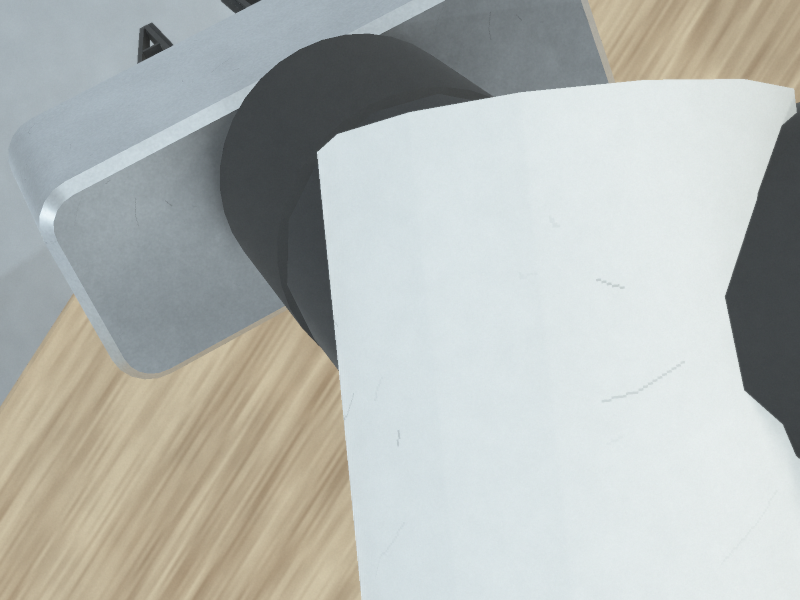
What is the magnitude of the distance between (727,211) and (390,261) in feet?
0.167

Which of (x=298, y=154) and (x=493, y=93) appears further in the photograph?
(x=493, y=93)

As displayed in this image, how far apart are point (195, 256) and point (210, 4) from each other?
3.679ft

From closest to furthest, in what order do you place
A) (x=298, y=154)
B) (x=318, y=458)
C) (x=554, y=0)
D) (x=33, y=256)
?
(x=298, y=154), (x=554, y=0), (x=318, y=458), (x=33, y=256)

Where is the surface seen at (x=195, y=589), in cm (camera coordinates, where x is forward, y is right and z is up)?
(61.4, -7.9, -11.1)

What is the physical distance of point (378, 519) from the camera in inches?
9.79

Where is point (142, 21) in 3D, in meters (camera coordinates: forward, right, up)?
(1.450, -0.234, 0.254)

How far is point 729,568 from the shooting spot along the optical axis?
230 millimetres

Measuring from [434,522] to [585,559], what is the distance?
0.024 metres

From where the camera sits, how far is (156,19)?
1.450 metres

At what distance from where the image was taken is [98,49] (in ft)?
4.755

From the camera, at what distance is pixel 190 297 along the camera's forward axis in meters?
0.371

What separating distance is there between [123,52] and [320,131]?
46.13 inches

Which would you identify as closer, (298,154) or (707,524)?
(707,524)

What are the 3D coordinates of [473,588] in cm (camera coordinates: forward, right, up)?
(23.4, 1.1, -4.2)

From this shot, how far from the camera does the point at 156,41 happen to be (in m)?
0.490

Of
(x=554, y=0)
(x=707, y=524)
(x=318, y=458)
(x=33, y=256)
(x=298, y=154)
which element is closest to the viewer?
(x=707, y=524)

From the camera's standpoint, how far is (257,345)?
24.33 inches

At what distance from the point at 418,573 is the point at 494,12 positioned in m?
0.169

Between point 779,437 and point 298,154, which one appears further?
point 298,154

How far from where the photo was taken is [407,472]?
24.3cm

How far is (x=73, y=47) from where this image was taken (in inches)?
57.06

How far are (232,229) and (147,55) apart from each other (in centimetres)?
14.1
